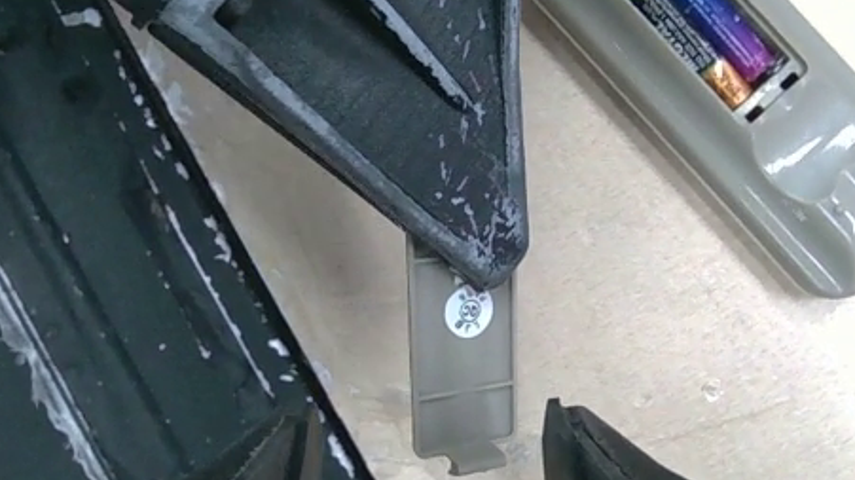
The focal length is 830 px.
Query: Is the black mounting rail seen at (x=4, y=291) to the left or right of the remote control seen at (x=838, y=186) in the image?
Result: Left
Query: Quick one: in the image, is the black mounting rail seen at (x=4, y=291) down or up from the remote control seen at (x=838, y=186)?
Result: Down
